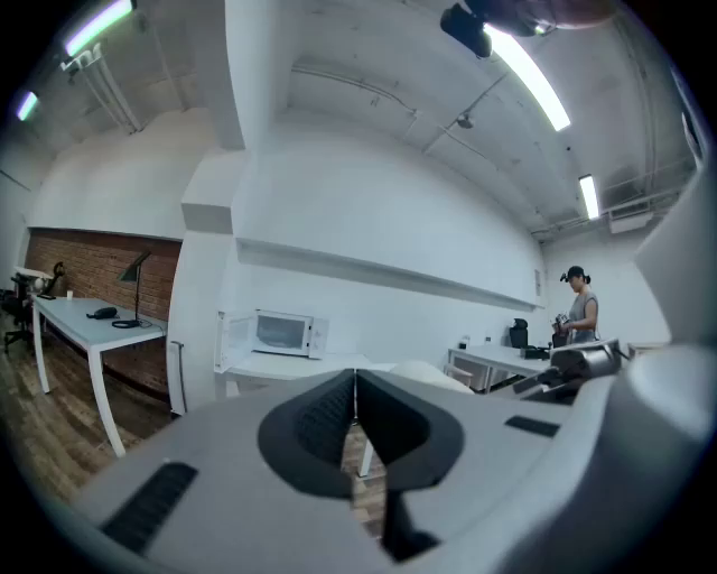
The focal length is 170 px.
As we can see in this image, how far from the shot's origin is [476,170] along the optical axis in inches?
71.19

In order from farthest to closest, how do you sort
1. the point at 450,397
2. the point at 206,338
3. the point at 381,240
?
the point at 381,240
the point at 206,338
the point at 450,397

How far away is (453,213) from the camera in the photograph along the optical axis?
176.9cm

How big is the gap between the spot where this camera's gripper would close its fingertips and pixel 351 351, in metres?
1.351

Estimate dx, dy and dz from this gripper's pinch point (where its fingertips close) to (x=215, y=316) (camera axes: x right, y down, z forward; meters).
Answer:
(-0.944, 0.139, 0.800)

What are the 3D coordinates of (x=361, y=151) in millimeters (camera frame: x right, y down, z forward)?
(31, -1371, 1439)

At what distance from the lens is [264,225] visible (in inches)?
43.41

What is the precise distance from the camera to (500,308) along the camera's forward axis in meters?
2.165

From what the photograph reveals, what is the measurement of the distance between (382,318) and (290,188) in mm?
1347

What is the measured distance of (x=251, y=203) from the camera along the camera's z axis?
107.9 centimetres

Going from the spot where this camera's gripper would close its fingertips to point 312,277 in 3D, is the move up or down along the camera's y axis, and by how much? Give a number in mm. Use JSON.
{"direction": "up", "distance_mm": 135}

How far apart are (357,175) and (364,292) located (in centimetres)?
107.9

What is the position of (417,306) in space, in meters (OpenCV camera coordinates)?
(0.589, 0.191, 1.628)

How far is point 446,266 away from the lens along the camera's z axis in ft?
5.314

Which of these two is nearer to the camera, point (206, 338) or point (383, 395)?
point (383, 395)

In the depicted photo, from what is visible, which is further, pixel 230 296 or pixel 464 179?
pixel 464 179

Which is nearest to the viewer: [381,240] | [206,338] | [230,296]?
[206,338]

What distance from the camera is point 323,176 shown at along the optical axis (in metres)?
1.284

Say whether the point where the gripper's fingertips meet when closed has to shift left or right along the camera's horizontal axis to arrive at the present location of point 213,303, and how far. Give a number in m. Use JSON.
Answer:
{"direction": "left", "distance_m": 0.964}

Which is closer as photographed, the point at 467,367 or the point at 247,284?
the point at 247,284

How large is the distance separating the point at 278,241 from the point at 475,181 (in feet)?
9.218

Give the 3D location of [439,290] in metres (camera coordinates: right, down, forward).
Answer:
(0.893, 0.037, 1.748)

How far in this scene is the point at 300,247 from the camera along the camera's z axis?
1.174 m

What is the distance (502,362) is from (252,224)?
219.7 cm

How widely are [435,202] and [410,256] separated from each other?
80.4 centimetres

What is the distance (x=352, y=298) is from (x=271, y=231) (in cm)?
82.4

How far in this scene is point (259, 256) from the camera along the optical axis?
121.4 centimetres
